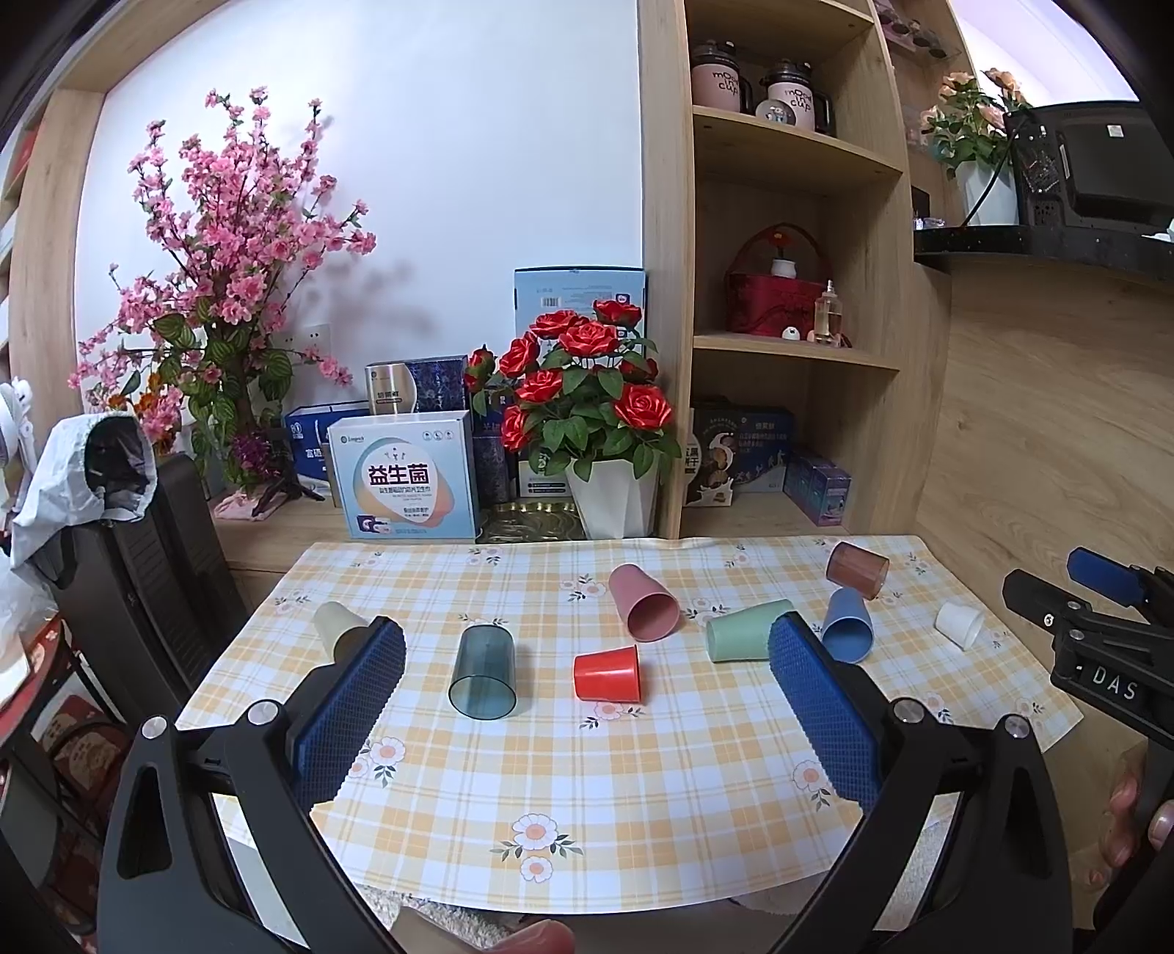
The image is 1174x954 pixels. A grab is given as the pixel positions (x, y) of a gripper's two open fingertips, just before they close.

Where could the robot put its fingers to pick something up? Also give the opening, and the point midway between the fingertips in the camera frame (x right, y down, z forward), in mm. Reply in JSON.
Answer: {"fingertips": [[451, 668], [525, 669]], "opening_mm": 82, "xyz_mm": [-104, 195, 450]}

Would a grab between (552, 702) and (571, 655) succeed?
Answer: No

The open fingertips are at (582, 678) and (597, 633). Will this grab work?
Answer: No

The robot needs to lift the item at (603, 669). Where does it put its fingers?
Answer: [[567, 680], [644, 688]]

